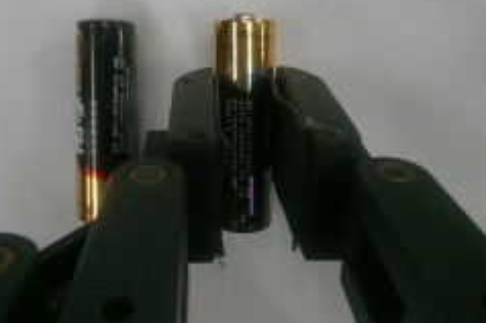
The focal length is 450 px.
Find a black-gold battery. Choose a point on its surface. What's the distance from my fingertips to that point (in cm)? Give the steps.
Where the fingertips would meet: pixel (246, 142), depth ≈ 11.2 cm
Black-gold battery: pixel (105, 35), depth ≈ 10.3 cm
Forward = object depth - fingertip depth = 10.3 - 11.2 = -0.9 cm
Right of the fingertips ≈ -3.4 cm
Down from the fingertips ≈ -2.5 cm
Distance = sqrt(forward^2 + right^2 + down^2) = sqrt((-0.9)^2 + (-3.4)^2 + (-2.5)^2) = 4.3 cm
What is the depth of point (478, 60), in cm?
11.2
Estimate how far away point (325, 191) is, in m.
0.076
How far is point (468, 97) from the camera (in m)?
0.113
